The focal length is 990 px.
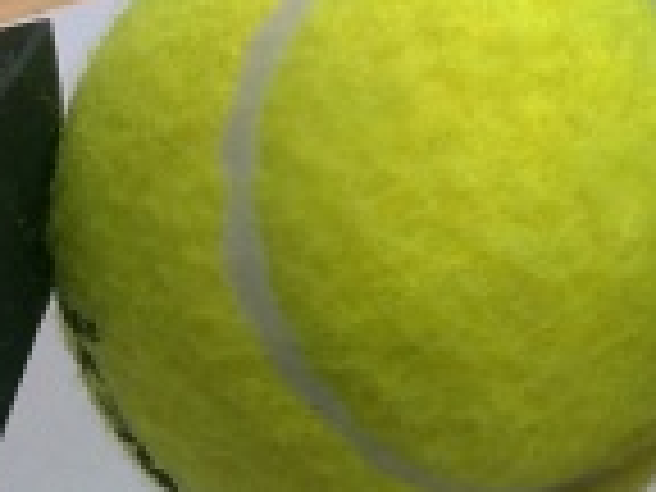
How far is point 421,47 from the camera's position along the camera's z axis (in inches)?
3.19

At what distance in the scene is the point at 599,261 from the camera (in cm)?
8.2

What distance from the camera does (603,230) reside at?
0.082m

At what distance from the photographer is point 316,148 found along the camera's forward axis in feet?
0.263

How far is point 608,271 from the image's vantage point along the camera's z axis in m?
0.082
